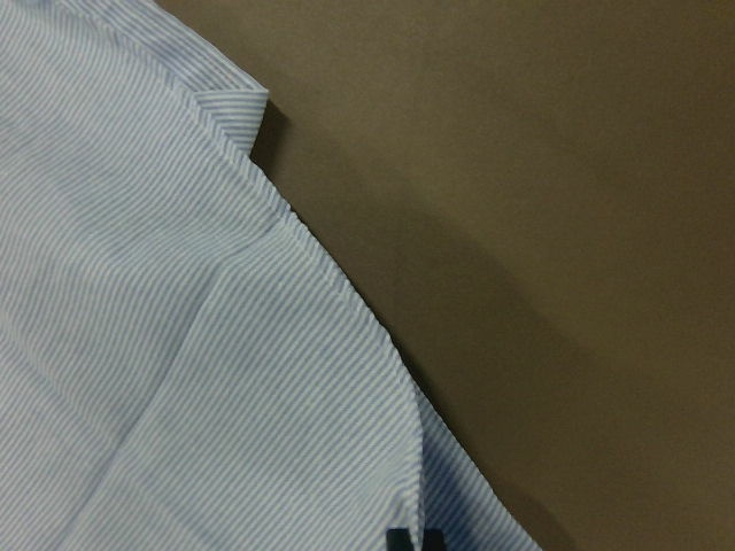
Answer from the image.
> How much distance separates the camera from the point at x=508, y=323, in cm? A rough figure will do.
18 cm.
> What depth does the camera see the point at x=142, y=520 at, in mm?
That's 203 mm.
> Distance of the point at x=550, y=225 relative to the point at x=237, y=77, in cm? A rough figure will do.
13 cm
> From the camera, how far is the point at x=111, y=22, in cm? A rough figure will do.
About 22 cm from the camera.
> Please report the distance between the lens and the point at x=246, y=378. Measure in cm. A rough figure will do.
Roughly 19 cm from the viewpoint.
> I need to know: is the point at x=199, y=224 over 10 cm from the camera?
yes
